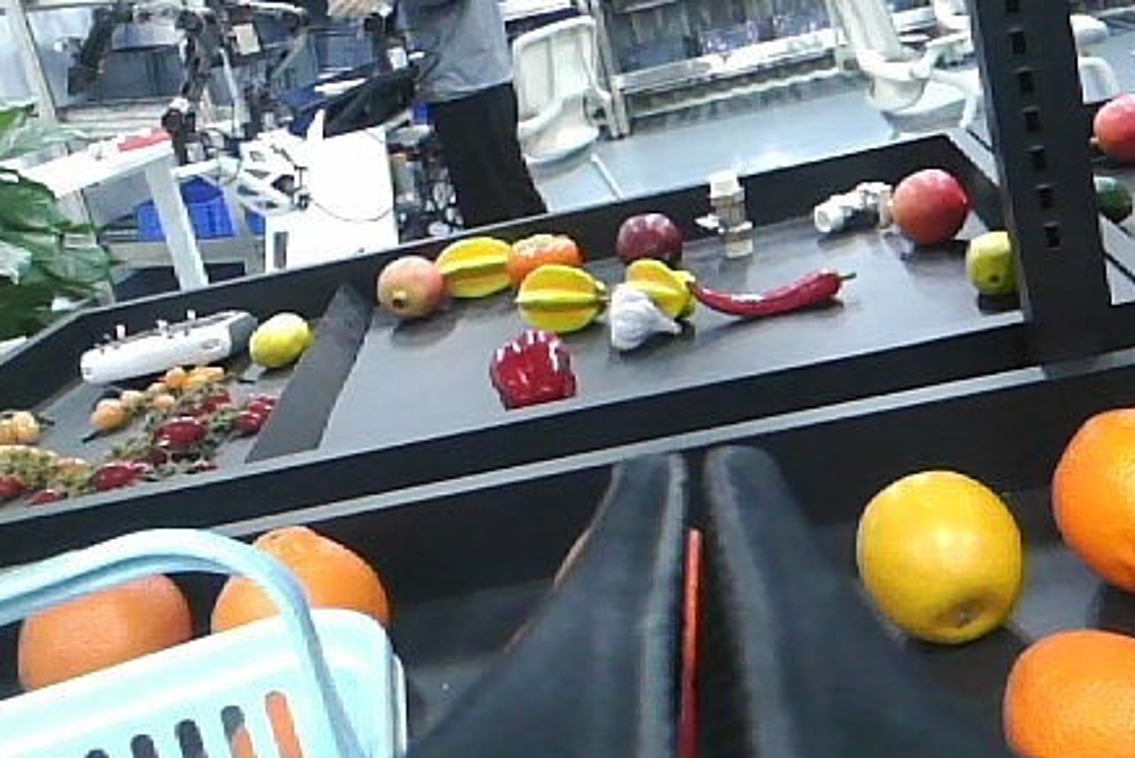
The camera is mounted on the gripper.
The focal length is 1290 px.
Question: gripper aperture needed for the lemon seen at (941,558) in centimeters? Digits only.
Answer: 8.5

